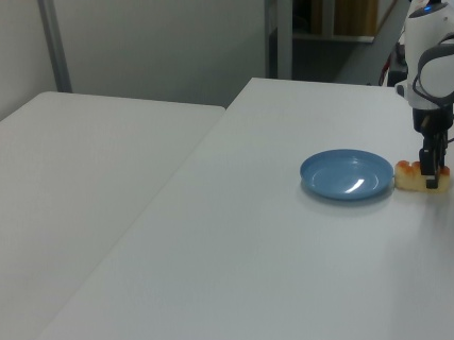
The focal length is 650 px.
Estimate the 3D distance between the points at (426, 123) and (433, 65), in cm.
19.5
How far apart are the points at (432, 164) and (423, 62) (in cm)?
23.8
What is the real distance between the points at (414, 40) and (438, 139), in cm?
21.4
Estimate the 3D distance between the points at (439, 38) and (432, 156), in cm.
22.2
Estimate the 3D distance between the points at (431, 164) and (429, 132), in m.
0.062
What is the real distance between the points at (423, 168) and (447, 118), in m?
0.104
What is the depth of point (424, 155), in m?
1.266
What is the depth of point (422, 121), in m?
1.261
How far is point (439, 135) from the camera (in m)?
1.297
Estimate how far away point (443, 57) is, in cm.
106.5
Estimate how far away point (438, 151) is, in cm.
129.2
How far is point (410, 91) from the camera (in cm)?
124.2
